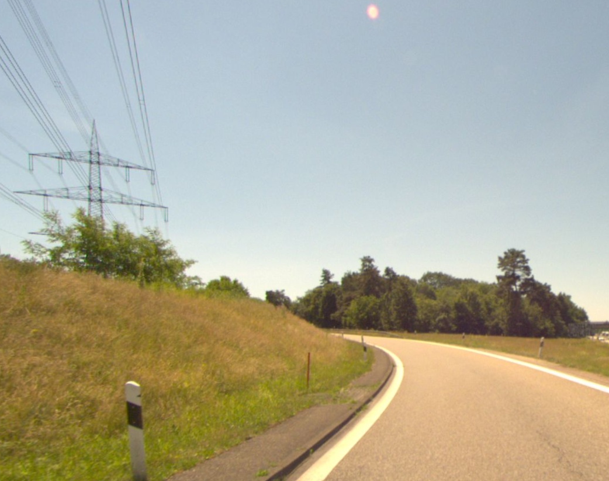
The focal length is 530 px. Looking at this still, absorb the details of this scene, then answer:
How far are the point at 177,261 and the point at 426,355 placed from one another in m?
14.8

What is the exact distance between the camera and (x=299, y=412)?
10992mm

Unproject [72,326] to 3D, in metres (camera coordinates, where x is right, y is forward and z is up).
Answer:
(-4.74, 13.72, -2.03)

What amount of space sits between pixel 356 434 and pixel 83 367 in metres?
4.97

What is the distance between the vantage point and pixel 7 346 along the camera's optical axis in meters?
10.9

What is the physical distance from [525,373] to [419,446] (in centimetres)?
1146

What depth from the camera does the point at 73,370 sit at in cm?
1094

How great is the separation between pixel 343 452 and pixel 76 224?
26326 mm

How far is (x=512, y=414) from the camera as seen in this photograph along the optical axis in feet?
30.9

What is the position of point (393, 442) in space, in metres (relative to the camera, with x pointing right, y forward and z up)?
(1.35, 8.11, -3.15)

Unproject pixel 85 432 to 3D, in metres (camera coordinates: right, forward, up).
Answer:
(-3.03, 8.80, -2.86)

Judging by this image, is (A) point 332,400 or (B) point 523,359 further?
(B) point 523,359

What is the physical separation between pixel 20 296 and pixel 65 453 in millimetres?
6965

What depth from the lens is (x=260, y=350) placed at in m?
19.9

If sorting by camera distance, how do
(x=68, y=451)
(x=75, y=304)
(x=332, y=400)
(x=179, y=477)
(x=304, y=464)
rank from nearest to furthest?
(x=179, y=477)
(x=304, y=464)
(x=68, y=451)
(x=332, y=400)
(x=75, y=304)

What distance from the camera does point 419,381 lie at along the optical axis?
57.5ft

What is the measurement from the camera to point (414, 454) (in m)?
6.97

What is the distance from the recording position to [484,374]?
18.2m

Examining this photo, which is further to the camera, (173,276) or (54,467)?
(173,276)

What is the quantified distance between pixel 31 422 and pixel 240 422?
3.19 m

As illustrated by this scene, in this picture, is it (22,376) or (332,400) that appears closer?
(22,376)

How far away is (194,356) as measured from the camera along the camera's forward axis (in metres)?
15.6

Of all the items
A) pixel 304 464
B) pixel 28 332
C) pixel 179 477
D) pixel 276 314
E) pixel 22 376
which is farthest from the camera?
pixel 276 314
